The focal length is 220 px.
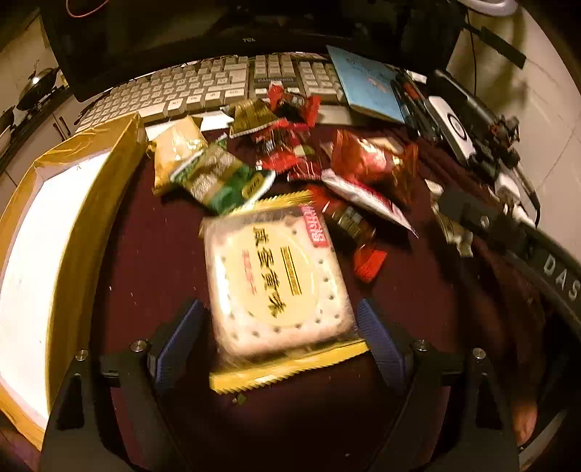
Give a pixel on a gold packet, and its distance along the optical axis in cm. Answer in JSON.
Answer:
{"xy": [174, 149], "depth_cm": 15.8}

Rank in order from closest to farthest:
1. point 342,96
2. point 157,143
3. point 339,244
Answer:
point 339,244, point 157,143, point 342,96

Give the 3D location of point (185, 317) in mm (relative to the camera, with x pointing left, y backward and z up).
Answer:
(42, -88, -35)

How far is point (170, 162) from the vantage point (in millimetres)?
155

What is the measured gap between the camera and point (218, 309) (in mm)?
101

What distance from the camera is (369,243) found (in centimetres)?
12.2

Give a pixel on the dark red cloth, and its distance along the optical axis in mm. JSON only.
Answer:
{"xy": [153, 261], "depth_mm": 133}

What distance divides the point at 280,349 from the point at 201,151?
0.139 metres

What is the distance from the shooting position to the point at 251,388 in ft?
0.317

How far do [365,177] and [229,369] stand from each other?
0.144m

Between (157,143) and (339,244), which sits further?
(157,143)

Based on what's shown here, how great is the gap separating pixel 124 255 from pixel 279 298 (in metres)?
0.119

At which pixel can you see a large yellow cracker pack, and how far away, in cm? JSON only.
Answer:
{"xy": [276, 283], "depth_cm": 10.5}

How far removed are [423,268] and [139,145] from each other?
27.0 cm

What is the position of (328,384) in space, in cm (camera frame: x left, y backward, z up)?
(-2.5, -9.8, -7.6)

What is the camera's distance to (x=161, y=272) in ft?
0.424

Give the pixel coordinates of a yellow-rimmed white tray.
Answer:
(73,203)

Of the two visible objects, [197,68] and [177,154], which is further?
[197,68]

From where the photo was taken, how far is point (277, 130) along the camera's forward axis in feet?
0.574

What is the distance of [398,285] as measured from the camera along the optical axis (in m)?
0.126

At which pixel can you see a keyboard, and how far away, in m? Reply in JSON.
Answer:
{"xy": [218, 84], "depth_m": 0.223}

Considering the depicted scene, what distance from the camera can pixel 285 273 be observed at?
108mm

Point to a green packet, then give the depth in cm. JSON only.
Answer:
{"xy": [222, 178], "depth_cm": 13.9}
